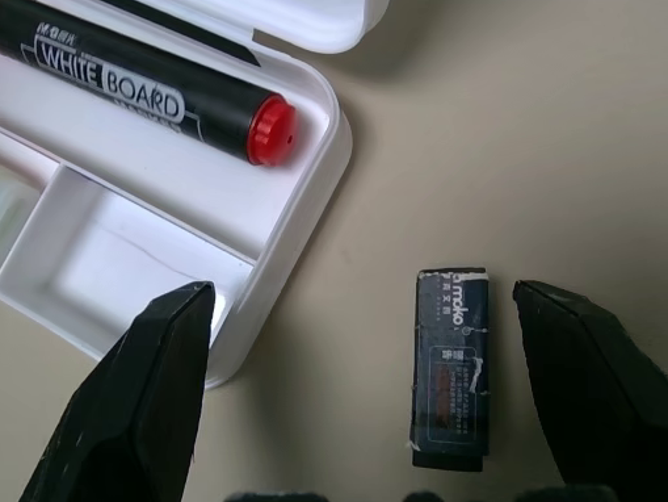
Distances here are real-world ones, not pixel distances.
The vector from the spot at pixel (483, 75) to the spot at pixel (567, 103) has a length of 22 mm.
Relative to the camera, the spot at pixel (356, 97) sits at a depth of 139 mm.
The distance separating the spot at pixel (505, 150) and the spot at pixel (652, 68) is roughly 40 mm.
